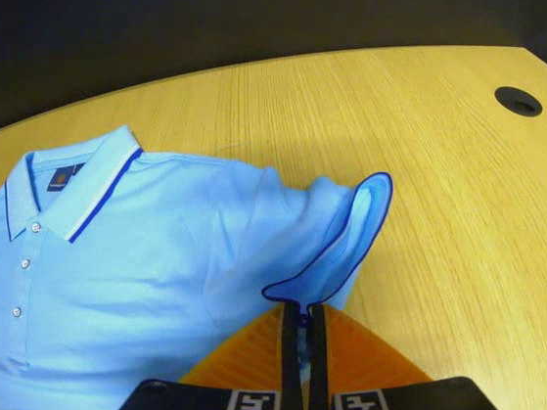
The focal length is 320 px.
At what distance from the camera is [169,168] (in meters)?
0.236

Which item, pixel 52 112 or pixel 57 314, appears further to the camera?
pixel 52 112

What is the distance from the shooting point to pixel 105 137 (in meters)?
0.258

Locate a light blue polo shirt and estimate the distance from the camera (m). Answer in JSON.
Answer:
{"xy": [84, 270], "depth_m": 0.192}

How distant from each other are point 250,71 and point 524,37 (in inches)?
15.09

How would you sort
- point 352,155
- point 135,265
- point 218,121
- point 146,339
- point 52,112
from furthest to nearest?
point 52,112
point 218,121
point 352,155
point 135,265
point 146,339

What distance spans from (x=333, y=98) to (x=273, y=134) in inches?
2.88

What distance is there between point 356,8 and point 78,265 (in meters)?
0.358

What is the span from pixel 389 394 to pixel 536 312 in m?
0.145

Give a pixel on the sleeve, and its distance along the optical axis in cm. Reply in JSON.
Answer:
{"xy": [335, 241], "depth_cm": 17.4}

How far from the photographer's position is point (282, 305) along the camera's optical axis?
0.467ft

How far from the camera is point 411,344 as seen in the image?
14.4 centimetres

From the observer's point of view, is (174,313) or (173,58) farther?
(173,58)

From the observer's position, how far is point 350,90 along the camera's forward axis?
27.2cm

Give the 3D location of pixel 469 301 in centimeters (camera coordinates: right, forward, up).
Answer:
(11.1, 15.0, -6.8)

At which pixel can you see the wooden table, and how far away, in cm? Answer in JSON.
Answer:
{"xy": [506, 230], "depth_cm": 16.9}

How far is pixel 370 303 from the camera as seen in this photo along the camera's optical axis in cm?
16.3

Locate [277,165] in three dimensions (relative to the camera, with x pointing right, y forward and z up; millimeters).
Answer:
(3, 230, 33)

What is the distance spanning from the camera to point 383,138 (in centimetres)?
23.3

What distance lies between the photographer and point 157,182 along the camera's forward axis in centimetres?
22.9

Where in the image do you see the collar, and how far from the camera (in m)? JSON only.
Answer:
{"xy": [69, 190], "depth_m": 0.228}
